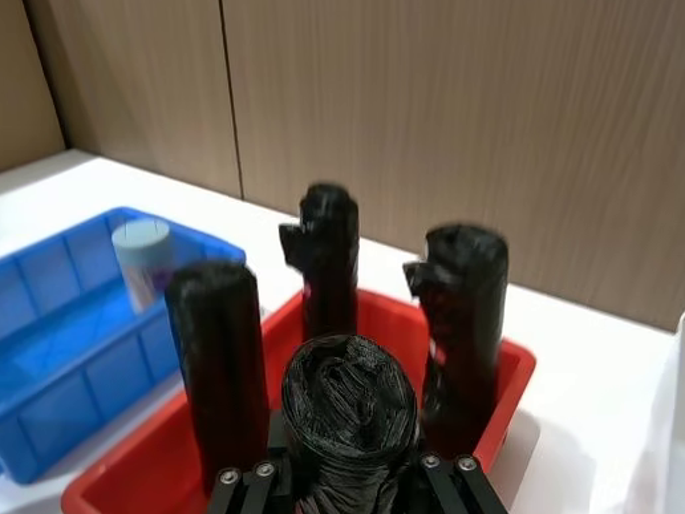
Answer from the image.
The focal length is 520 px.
* **point (x=311, y=223) z-depth:** 34.2 cm
* **farther from viewpoint point (x=337, y=110) vs the tub located at (x=145, y=260):** Point (x=337, y=110)
* **dist the tub located at (x=145, y=260) to point (x=275, y=0):** 30.6 cm
* **camera depth of the blue box located at (x=31, y=340):** 45.6 cm
* **measured distance point (x=530, y=128) to the blue box located at (x=31, y=340):** 48.1 cm
* **camera-to-point (x=526, y=60) distance:** 44.1 cm
* **point-to-point distance point (x=644, y=348)–point (x=337, y=110):** 37.6 cm
